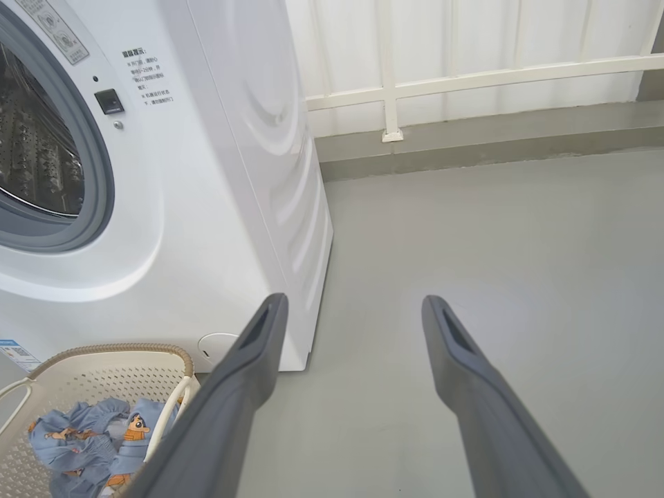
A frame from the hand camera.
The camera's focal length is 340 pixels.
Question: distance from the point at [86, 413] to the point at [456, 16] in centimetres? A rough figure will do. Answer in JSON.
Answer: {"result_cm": 117}

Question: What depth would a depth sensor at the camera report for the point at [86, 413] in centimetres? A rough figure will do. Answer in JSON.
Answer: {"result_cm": 48}

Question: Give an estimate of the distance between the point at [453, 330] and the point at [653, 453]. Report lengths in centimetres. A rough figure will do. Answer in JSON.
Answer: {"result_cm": 48}

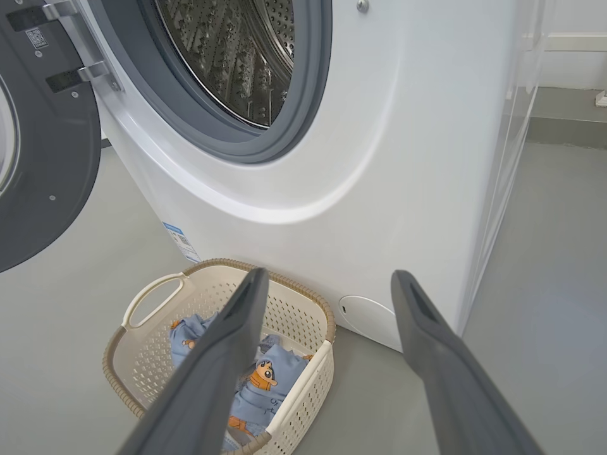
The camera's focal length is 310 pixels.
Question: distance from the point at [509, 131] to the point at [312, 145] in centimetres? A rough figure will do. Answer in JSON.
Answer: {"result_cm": 17}

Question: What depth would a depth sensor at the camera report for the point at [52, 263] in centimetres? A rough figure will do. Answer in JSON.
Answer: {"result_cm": 81}

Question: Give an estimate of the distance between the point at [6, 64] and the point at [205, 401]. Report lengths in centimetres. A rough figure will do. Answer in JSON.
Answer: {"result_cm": 49}

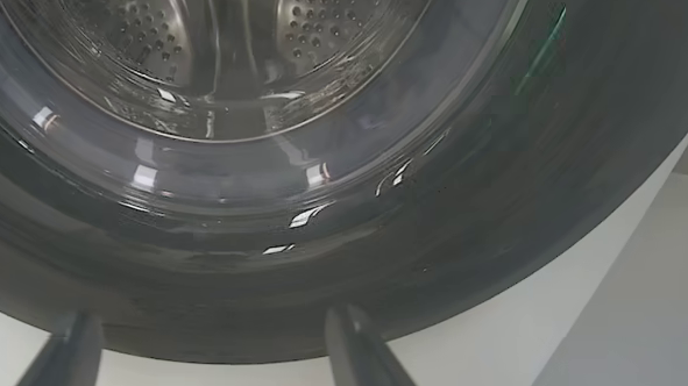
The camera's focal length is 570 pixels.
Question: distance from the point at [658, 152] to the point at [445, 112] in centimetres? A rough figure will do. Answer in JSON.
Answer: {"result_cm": 10}

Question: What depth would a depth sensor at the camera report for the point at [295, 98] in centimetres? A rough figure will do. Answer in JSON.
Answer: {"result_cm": 36}

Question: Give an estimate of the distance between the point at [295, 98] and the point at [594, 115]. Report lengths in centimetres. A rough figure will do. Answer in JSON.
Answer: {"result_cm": 16}

